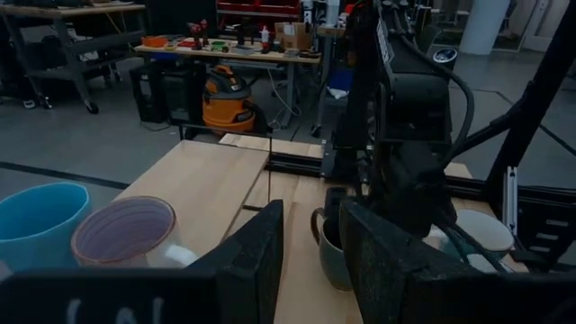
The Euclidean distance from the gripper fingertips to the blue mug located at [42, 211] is 34.9 centimeters.
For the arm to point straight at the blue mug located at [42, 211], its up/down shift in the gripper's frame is 10.1 centimeters down.
